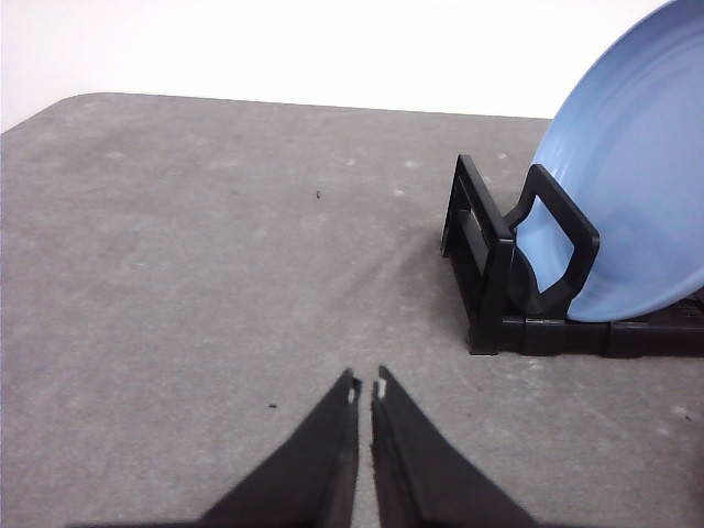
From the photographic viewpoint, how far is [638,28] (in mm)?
323

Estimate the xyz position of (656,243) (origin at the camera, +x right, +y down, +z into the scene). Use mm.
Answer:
(170, -12, 295)

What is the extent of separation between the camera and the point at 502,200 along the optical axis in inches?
18.87

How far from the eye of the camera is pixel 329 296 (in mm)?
340

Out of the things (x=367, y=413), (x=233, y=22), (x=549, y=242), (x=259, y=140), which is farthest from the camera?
(x=233, y=22)

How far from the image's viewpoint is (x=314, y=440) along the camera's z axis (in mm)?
88

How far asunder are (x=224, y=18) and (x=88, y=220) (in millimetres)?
368

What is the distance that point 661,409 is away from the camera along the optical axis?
27.0 cm

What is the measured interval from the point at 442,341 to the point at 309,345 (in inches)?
3.21

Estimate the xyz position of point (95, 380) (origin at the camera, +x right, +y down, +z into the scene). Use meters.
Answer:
(-0.144, 0.062, 0.267)

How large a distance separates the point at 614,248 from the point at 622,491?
0.515 ft

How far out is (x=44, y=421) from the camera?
24.3 centimetres

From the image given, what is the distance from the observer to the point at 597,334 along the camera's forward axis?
29.2 cm

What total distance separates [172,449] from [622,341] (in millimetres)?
249

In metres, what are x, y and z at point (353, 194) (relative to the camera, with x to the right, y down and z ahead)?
(-0.012, -0.066, 0.475)

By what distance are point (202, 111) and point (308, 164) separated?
0.219m

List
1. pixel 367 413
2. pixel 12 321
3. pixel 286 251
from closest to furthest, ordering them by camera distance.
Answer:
pixel 367 413, pixel 12 321, pixel 286 251

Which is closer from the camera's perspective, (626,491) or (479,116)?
(626,491)

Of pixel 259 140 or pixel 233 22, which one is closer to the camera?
pixel 259 140

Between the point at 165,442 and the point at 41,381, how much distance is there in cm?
8.4

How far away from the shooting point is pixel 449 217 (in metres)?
0.379

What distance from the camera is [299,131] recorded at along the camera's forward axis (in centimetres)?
61.2

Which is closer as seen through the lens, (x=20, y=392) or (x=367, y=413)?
(x=367, y=413)
